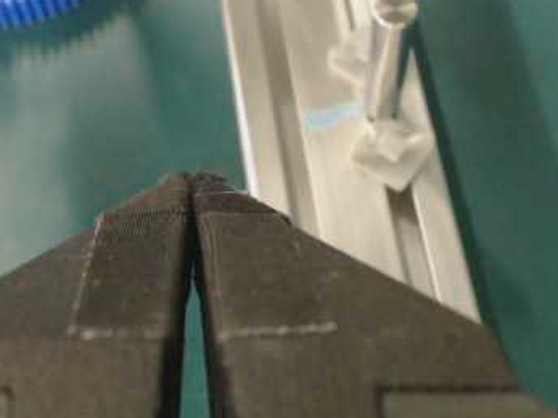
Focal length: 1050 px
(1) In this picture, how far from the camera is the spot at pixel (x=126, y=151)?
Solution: 0.348m.
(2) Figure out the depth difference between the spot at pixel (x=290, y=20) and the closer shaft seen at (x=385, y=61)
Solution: 0.054m.
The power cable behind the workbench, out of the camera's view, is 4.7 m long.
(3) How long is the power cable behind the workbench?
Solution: The power cable behind the workbench is 4.7 m long.
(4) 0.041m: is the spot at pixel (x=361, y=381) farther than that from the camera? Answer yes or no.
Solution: Yes.
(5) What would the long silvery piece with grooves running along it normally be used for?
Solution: Building frames or mounting parts
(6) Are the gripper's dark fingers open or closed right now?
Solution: Almost closed, with a narrow gap
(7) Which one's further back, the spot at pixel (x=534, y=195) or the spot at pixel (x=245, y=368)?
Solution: The spot at pixel (x=534, y=195).
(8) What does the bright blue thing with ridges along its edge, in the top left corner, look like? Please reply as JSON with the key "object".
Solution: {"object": "gear"}
